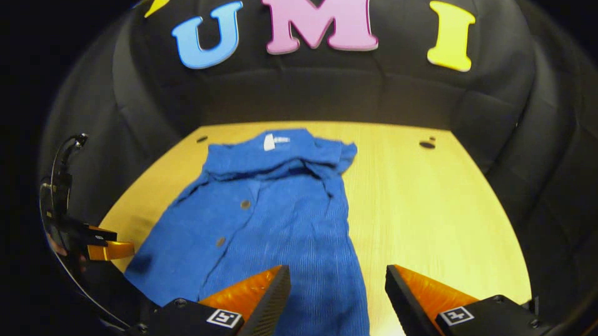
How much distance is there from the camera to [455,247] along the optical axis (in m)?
0.240

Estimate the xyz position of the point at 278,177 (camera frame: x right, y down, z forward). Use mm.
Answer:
(-48, 23, 466)

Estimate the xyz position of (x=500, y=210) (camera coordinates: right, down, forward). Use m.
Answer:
(0.451, 0.099, 0.267)

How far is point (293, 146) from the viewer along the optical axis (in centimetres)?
60.9

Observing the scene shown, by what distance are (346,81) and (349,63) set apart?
76 millimetres

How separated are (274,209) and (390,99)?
56.1 cm

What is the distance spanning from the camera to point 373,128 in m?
0.681

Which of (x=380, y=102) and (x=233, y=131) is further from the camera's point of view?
(x=233, y=131)

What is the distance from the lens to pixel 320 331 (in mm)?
169

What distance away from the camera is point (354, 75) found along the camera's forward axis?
0.582 metres

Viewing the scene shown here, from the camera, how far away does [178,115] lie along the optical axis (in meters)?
0.886

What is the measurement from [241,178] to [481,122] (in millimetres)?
863

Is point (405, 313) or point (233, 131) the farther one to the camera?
point (233, 131)

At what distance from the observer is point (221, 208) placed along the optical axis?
39.5 cm

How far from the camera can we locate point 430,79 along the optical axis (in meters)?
0.496

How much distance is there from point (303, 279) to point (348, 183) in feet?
0.869

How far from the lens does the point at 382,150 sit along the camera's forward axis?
549 millimetres

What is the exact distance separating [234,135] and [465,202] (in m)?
0.795

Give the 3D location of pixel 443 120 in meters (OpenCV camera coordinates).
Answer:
(0.527, -0.219, 0.587)

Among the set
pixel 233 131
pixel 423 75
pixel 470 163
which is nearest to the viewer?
pixel 470 163

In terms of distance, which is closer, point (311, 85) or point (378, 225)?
point (378, 225)

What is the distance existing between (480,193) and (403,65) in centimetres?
49.1

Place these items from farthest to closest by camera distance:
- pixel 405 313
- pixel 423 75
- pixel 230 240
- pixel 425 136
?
pixel 425 136, pixel 423 75, pixel 230 240, pixel 405 313
